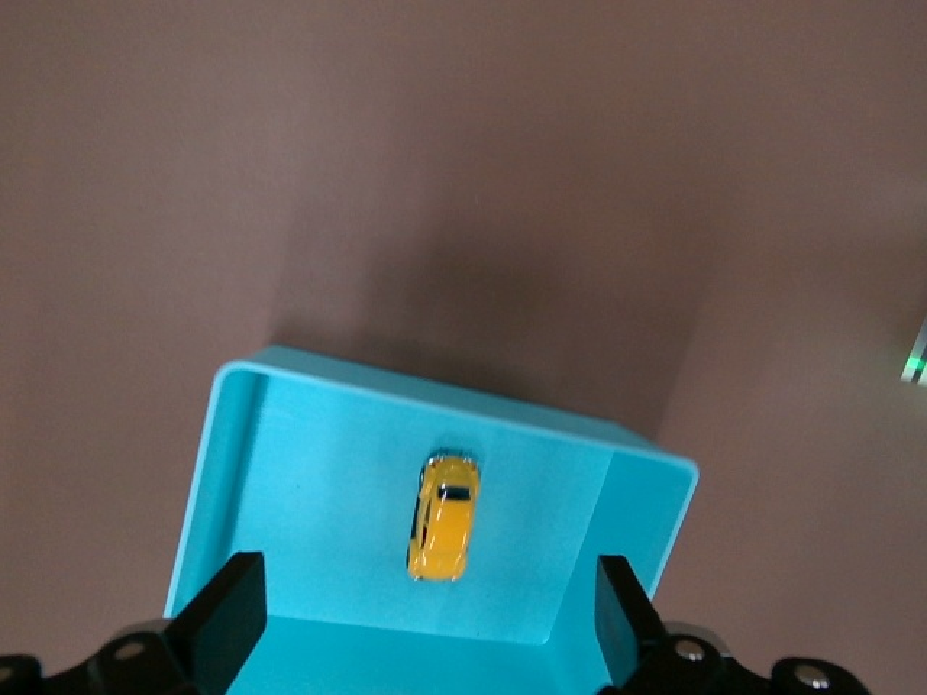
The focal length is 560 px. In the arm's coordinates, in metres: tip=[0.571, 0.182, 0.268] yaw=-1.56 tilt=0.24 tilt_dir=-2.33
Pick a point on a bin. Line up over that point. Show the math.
Bin: at (313, 484)
Going straight down, the gripper lands at: (390, 346)
Error right in the image ≈ -0.067 m
Error up in the image ≈ -0.105 m
Image right, in the arm's axes = (cos(yaw), sin(yaw)) = (cos(-1.56), sin(-1.56)) = (0.011, -1.000)
Image up, in the arm's axes = (-sin(yaw), cos(yaw)) = (1.000, 0.011)
Move = error right * image right + error up * image up = -0.067 * (0.011, -1.000) + (-0.105) * (1.000, 0.011) = (-0.106, 0.066) m
Goal = tip + move = (0.571, 0.182) + (-0.106, 0.066) = (0.465, 0.248) m
Length of the move = sqrt((-0.106)^2 + 0.066^2) = 0.125 m
Lined up already (within 0.02 m)? 0.125 >= 0.02, so no
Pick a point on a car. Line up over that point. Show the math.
Car: at (442, 517)
Going straight down, the gripper lands at: (390, 346)
Error right in the image ≈ 0.030 m
Error up in the image ≈ -0.126 m
Image right, in the arm's axes = (cos(yaw), sin(yaw)) = (cos(-1.56), sin(-1.56)) = (0.011, -1.000)
Image up, in the arm's axes = (-sin(yaw), cos(yaw)) = (1.000, 0.011)
Move = error right * image right + error up * image up = 0.030 * (0.011, -1.000) + (-0.126) * (1.000, 0.011) = (-0.126, -0.031) m
Goal = tip + move = (0.571, 0.182) + (-0.126, -0.031) = (0.445, 0.151) m
Length of the move = sqrt((-0.126)^2 + (-0.031)^2) = 0.130 m
Lined up already (within 0.02 m)? 0.130 >= 0.02, so no
